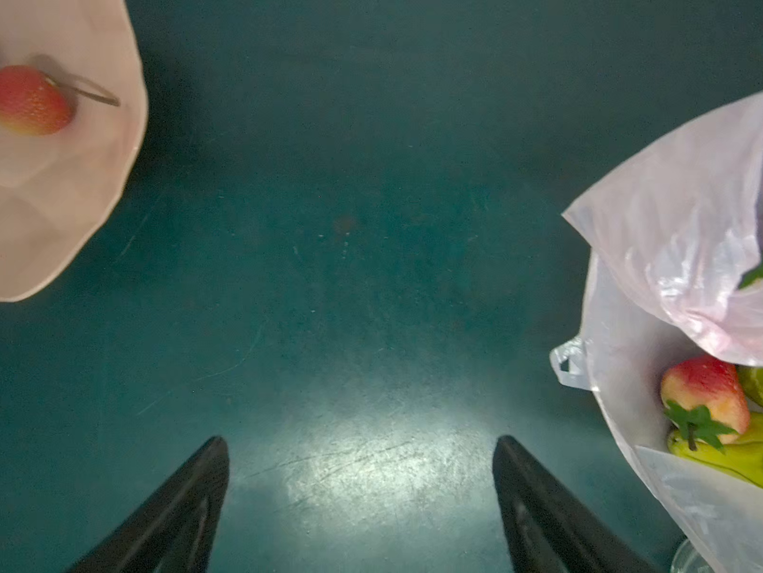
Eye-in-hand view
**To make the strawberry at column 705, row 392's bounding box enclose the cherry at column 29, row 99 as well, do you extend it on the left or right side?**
left

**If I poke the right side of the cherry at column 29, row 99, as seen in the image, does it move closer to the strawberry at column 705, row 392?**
no

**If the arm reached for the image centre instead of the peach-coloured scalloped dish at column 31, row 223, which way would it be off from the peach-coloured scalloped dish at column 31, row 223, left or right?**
right

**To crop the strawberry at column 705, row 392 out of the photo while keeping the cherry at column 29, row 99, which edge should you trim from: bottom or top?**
bottom

